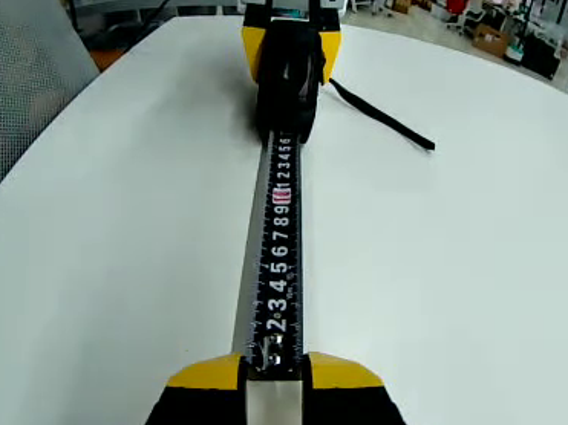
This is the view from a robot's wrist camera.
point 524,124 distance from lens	36.4 centimetres
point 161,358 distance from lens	13.6 centimetres
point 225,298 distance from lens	16.2 centimetres
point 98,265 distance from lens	16.5 centimetres
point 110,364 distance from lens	12.9 centimetres
